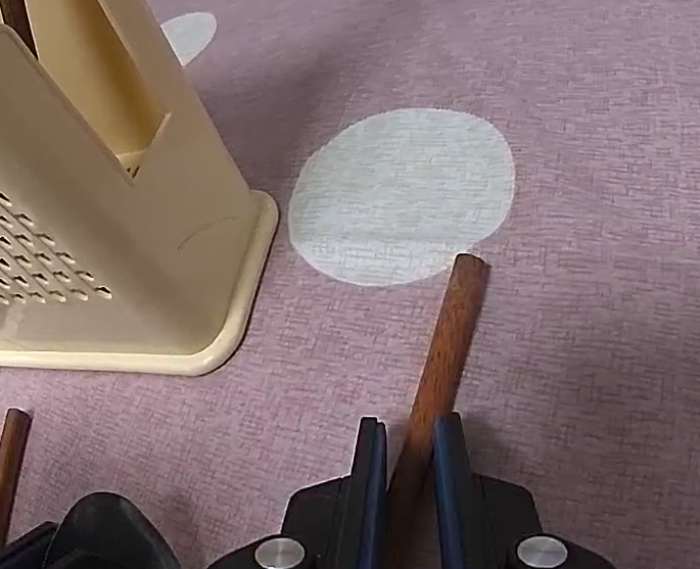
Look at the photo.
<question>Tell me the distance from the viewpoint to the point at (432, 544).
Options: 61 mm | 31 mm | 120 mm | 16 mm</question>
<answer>120 mm</answer>
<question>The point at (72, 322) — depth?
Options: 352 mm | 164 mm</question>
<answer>164 mm</answer>
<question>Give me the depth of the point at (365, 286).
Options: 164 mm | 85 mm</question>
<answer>164 mm</answer>
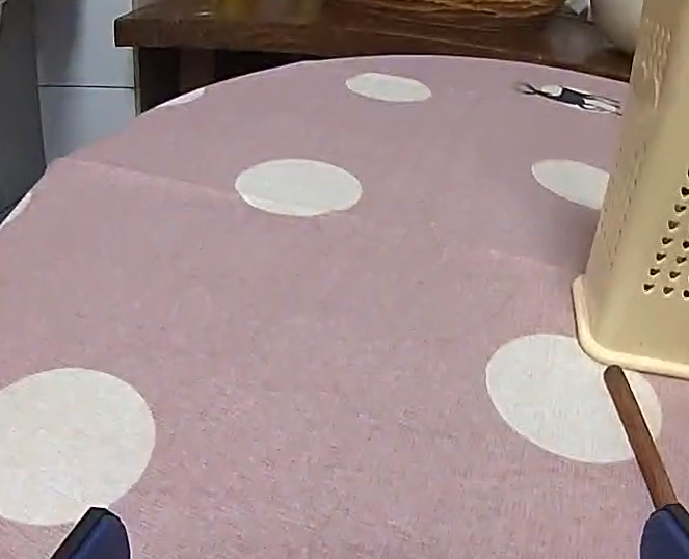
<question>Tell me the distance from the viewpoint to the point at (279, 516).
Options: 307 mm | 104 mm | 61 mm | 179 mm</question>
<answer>179 mm</answer>
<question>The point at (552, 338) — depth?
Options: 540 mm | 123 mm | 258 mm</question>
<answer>258 mm</answer>
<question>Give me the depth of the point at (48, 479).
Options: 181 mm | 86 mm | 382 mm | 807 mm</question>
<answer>181 mm</answer>
